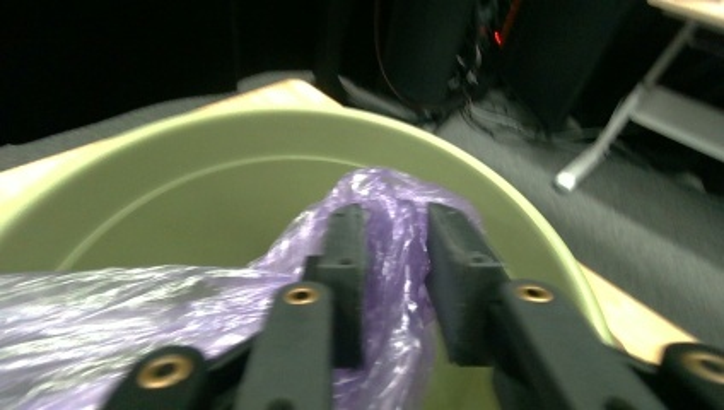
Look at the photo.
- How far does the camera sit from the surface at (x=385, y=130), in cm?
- Roughly 19.9 cm.
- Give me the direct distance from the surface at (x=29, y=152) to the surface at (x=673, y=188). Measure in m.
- Roughly 2.469 m.
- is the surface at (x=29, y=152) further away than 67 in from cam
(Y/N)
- N.
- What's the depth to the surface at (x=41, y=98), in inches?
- Roughly 42.0 in.
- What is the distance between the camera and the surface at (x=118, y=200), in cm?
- Roughly 16.6 cm.
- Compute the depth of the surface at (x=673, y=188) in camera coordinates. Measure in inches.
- Roughly 66.1 in.
